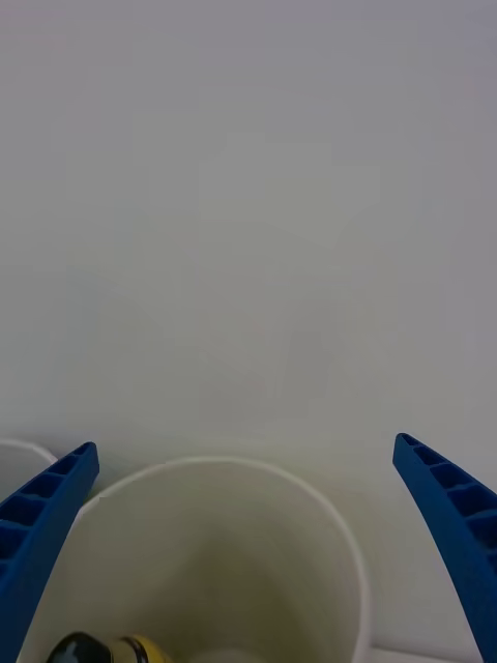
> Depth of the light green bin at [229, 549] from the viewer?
36.0 cm or so.
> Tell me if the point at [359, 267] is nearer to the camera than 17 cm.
no
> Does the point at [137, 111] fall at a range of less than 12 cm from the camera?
no
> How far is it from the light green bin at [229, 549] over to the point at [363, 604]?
Best guess: 15.9 cm.
